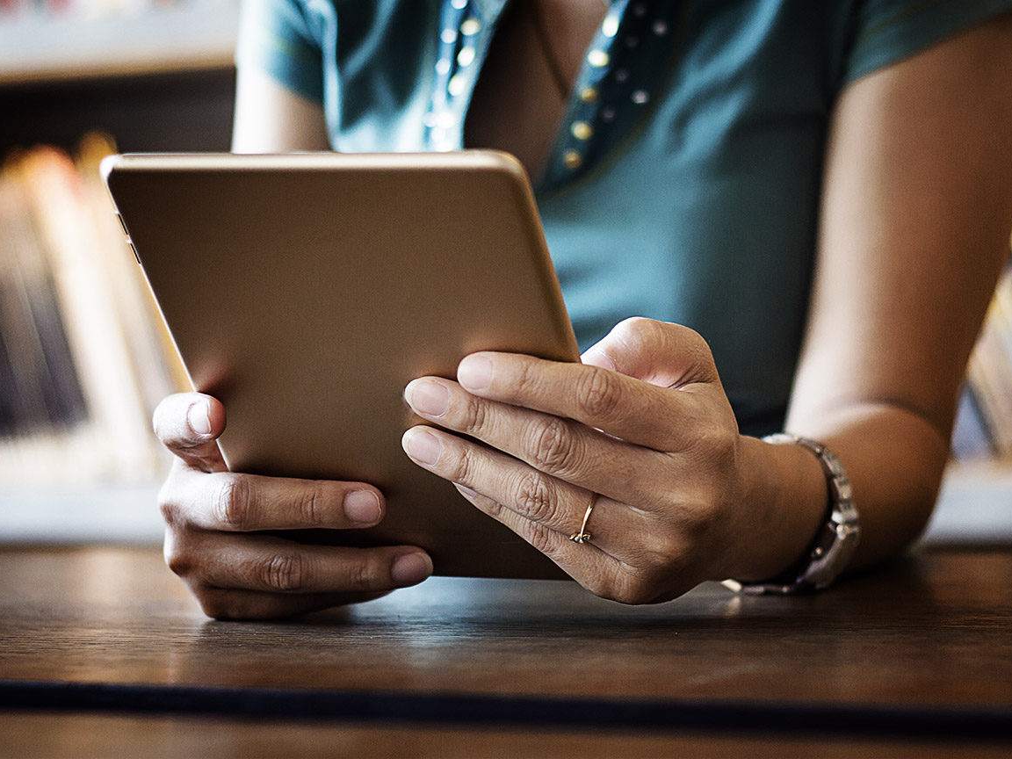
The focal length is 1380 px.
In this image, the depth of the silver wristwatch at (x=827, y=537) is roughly 595 millimeters.
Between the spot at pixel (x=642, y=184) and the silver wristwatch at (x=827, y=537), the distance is 244 millimeters.
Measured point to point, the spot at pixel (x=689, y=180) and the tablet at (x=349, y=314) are 314 millimeters apart.
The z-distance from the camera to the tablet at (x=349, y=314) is 484 millimeters.
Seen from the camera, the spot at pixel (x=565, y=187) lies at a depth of 757 millimeters.
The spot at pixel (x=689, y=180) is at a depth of 750 millimeters.
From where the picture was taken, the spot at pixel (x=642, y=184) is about 752 millimeters away.
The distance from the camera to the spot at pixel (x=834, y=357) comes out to 701 millimeters.
